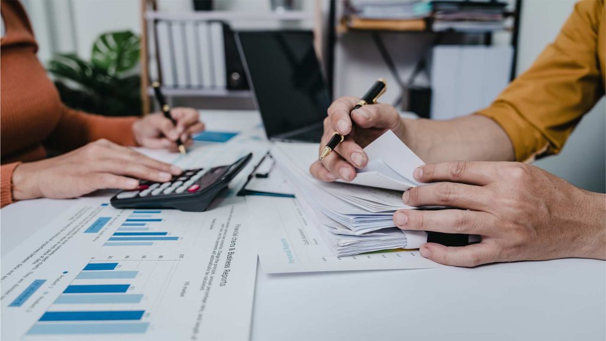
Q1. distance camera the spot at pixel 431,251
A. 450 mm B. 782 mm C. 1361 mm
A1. A

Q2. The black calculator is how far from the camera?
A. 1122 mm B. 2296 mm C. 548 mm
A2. C

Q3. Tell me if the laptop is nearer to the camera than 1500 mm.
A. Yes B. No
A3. A

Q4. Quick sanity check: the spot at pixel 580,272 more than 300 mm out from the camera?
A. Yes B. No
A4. A

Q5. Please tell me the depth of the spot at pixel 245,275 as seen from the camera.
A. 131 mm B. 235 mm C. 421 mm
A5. C

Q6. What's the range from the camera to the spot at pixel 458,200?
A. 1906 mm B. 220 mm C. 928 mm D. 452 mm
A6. D

